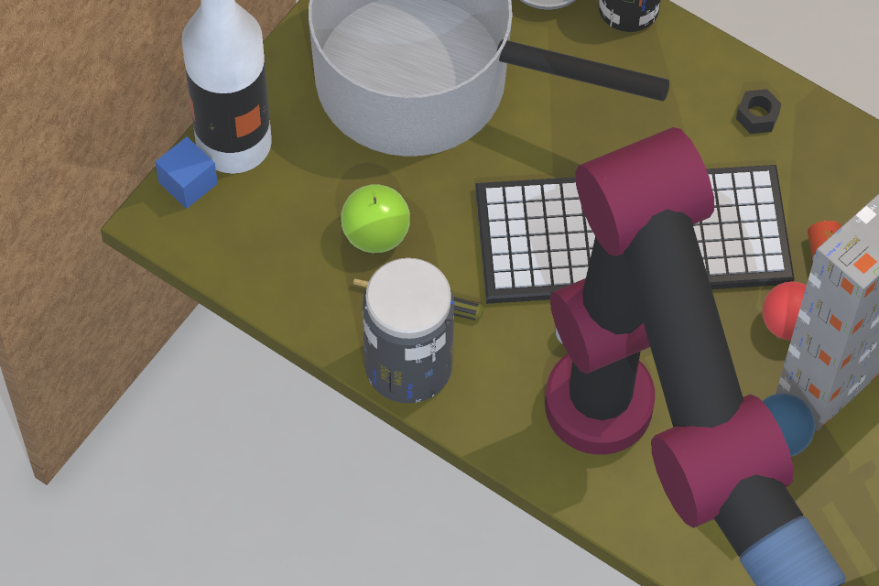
Q1. Taking depth into account, what's the distance between the pot located at (431, 64) and the jar located at (408, 330)?
A1. about 0.4 metres

Q2. How far away from the viewer does the jar located at (408, 330) sit?
A2. about 2.4 metres

Q3. the camera and the pot located at (431, 64) less than 2 metres apart? Reply YES or NO.
A3. NO

Q4. How far off is the surface at (797, 288) from whoever took this picture?
A4. about 2.5 metres

Q5. distance from camera to the cube located at (186, 172)?
A5. about 2.6 metres

Q6. the depth at the nut located at (762, 102)?
A6. about 2.7 metres

